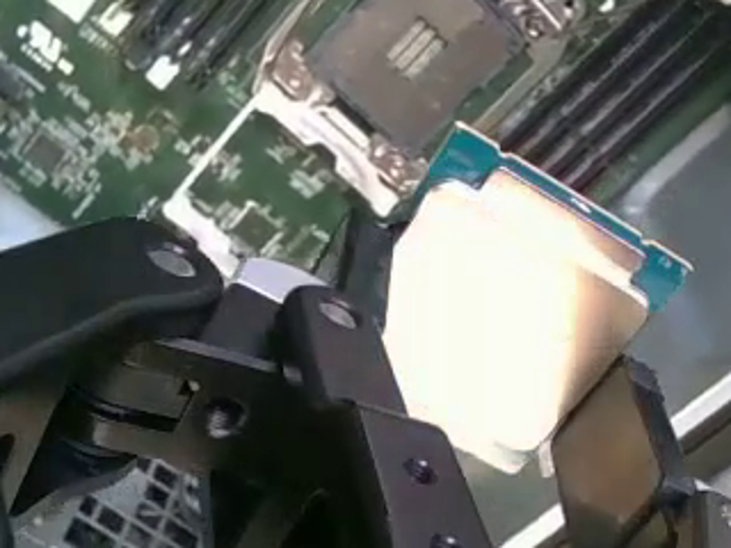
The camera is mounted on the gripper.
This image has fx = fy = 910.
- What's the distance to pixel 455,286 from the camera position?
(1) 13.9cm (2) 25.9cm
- 1
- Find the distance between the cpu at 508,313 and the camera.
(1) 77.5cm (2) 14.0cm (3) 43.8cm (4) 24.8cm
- 2
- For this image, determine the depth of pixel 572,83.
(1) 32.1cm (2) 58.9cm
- 1
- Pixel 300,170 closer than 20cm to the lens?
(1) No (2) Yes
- 1
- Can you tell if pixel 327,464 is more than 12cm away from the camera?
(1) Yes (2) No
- 2
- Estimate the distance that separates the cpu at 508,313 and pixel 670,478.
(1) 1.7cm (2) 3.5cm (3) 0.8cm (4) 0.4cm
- 2
